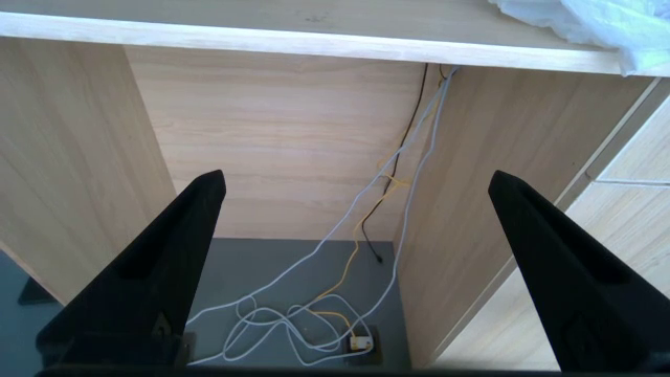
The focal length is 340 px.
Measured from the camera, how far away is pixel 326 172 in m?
1.090

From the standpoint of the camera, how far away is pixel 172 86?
86.3cm

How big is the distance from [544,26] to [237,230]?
1.157 m

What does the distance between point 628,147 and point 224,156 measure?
920 mm

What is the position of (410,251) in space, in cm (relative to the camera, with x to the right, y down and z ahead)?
(22.6, 17.6, 111.9)

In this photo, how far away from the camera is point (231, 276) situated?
1.223 meters

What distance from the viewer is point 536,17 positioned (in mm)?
326

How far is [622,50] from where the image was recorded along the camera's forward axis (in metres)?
0.302

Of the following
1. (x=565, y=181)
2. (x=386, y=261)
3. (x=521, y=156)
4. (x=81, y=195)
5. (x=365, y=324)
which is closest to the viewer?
(x=565, y=181)

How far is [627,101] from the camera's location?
40.0 cm

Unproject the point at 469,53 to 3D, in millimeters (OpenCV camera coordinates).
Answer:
(95, -105, 258)

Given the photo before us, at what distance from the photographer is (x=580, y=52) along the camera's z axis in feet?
0.914

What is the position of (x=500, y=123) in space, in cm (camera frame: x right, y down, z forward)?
(29.6, -13.6, 64.6)

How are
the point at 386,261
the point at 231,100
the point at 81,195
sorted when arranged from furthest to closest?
the point at 386,261, the point at 231,100, the point at 81,195

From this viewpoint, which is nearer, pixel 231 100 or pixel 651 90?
pixel 651 90

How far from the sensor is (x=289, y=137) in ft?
3.247

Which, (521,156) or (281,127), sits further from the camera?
(281,127)

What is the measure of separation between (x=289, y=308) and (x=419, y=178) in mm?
600

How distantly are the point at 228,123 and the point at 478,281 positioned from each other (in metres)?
0.729

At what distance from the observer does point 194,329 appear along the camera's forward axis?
111.4 centimetres

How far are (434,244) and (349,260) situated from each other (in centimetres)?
43.0

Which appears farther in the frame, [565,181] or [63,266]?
[63,266]

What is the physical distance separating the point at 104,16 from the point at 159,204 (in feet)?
2.802
